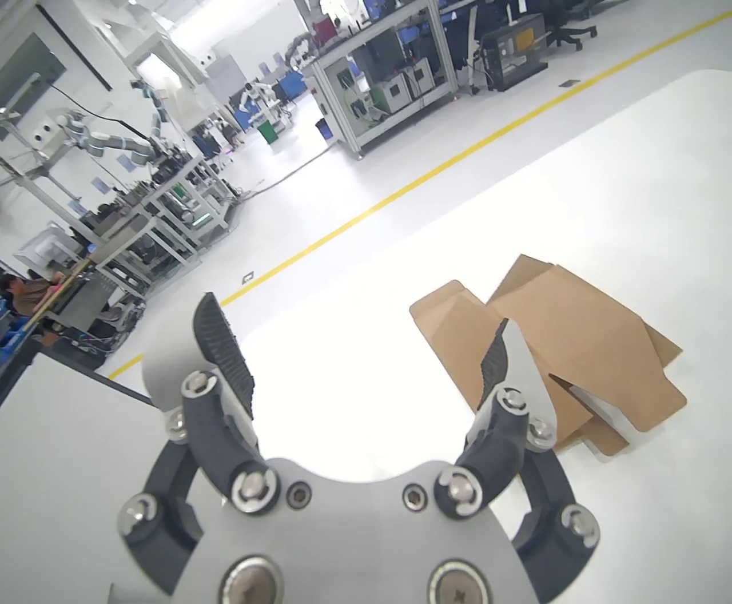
The z-distance from the camera to the spot at pixel <319, 153> is 3.62 metres.
Of the pair the spot at pixel <427, 411> and the spot at pixel <366, 72>, the one farther out is the spot at pixel <366, 72>.
The distance from the camera to the spot at pixel <306, 265> is 1.96 metres.
Comparing the spot at pixel <157, 162> and the spot at pixel <228, 47>, the more distant object is the spot at pixel <228, 47>.
The estimated depth of the spot at pixel <452, 19> from the camera is 2.28 metres.
